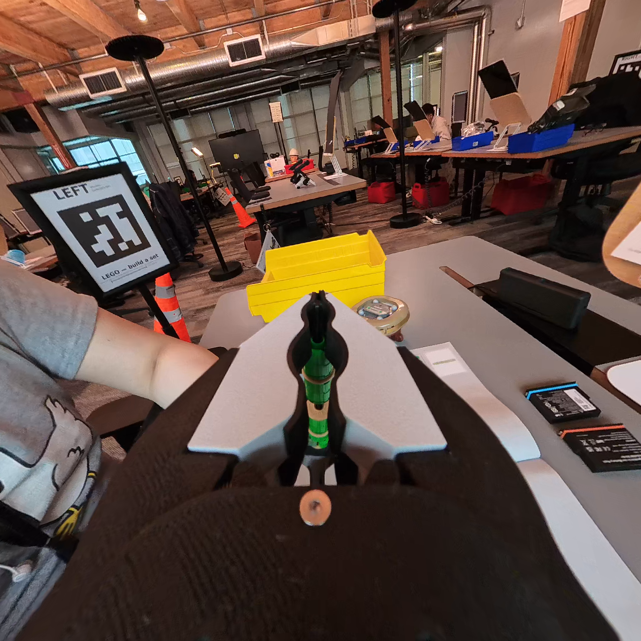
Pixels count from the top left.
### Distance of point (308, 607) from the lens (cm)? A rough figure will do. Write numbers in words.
four centimetres

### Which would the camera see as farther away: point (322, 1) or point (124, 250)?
point (322, 1)

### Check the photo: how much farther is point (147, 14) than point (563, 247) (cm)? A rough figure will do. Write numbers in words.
two hundred forty-seven centimetres

